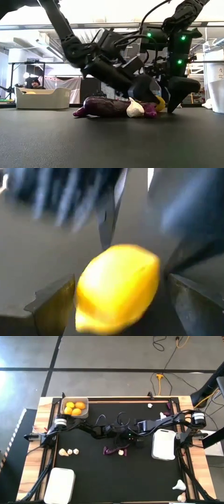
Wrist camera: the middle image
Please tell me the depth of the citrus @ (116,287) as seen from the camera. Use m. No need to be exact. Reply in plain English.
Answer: Its depth is about 0.09 m.
